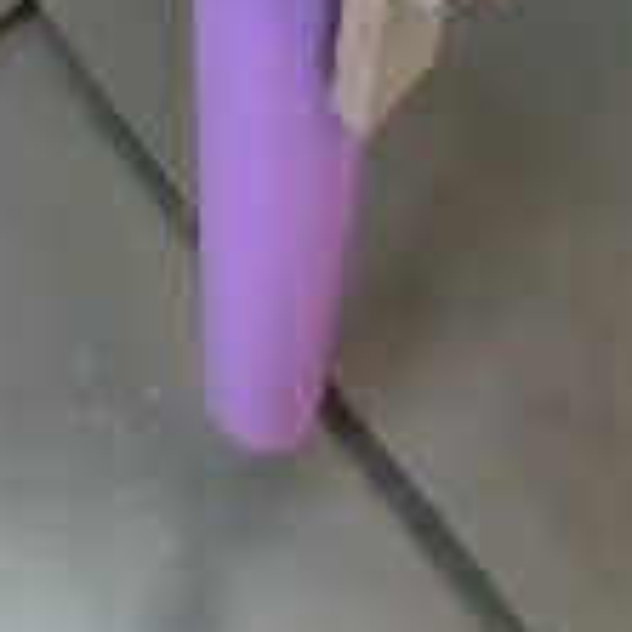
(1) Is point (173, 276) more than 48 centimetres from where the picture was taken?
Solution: No
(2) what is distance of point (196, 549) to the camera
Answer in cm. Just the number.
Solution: 27.7
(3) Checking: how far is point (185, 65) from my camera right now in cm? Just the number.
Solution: 30.3
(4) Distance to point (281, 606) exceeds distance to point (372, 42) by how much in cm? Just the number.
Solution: 13.5
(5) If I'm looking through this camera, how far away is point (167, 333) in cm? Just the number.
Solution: 30.2
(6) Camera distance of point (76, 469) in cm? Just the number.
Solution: 28.2
